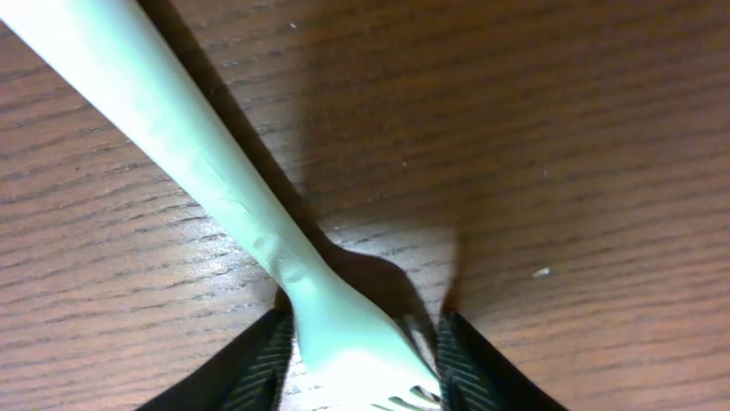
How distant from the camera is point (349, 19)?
0.065 metres

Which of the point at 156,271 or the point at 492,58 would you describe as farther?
the point at 156,271

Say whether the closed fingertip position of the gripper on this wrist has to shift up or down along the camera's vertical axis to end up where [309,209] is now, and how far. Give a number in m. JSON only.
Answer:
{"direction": "up", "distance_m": 0.034}

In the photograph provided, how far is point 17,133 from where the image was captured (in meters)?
0.076

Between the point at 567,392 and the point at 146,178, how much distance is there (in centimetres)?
12.1

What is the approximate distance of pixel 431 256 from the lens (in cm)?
8.5

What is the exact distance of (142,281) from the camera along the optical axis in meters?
0.092

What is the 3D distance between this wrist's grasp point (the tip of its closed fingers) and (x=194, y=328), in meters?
0.044

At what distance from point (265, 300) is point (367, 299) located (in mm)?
26

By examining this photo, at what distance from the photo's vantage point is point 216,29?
6.6cm

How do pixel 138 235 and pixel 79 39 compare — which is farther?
pixel 138 235

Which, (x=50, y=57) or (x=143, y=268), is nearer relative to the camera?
(x=50, y=57)

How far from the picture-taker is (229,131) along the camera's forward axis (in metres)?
0.074

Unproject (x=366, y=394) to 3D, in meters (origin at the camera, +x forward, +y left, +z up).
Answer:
(0.093, -0.001, -0.048)

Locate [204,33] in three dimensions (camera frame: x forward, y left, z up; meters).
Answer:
(0.067, 0.028, 0.031)

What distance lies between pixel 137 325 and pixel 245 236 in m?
0.049

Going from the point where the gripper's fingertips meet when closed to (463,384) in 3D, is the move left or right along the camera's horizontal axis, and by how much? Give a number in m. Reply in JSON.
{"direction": "right", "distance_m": 0.022}

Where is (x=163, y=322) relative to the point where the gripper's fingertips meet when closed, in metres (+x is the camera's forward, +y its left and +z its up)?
(0.003, 0.052, 0.003)

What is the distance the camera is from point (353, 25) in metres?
0.065

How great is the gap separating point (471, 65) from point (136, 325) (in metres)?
0.104

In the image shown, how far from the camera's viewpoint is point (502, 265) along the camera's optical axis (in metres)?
0.085

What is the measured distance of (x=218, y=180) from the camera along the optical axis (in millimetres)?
72

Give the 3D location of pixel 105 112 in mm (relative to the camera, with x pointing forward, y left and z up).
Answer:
(69, 48, 17)
